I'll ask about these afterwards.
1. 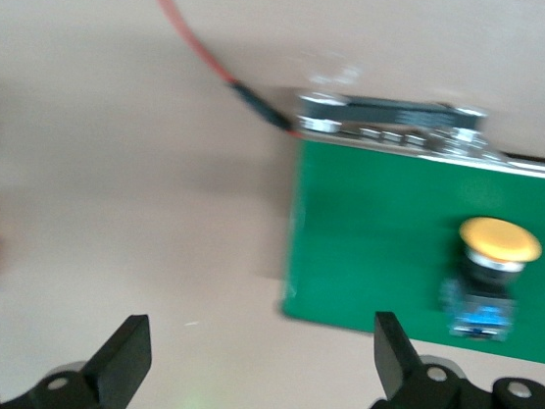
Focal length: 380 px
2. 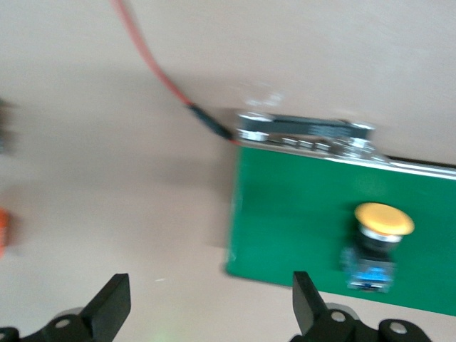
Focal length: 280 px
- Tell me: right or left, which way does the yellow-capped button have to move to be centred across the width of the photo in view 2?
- left
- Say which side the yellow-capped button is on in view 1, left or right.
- right
